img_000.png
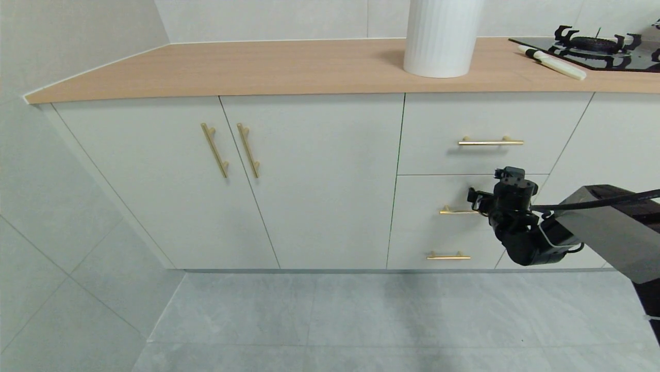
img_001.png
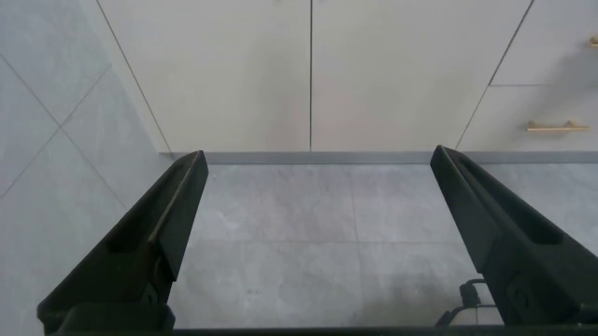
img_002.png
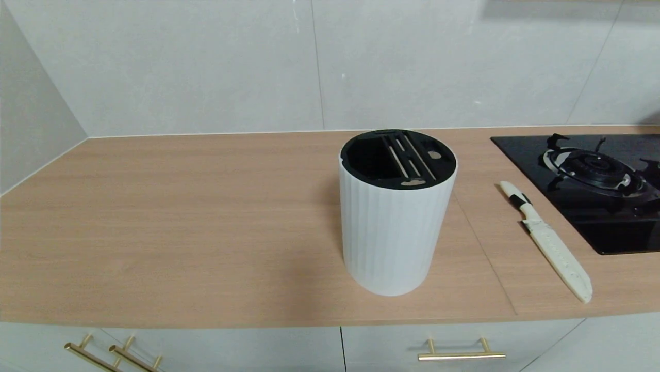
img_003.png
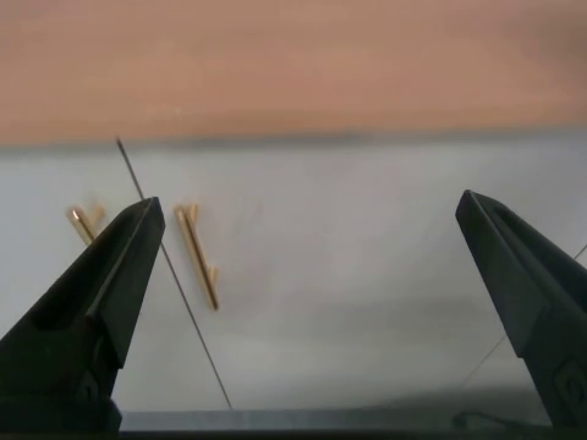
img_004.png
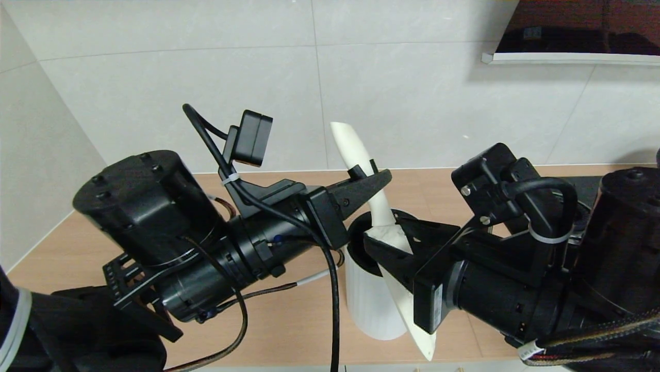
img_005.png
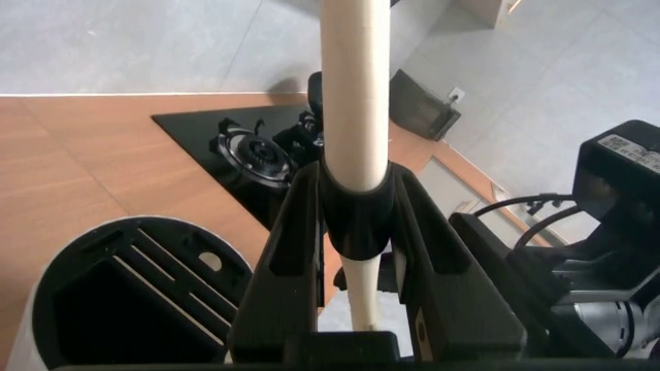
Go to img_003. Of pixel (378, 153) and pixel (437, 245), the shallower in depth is pixel (378, 153).
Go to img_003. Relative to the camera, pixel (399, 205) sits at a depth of 12.5 inches.
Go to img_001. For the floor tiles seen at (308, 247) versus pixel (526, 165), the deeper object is pixel (526, 165).
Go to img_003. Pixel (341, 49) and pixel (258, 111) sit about 3.0 inches from each other.
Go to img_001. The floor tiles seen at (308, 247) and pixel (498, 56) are 25.7 inches apart.
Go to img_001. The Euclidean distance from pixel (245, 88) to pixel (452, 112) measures 21.3 inches.
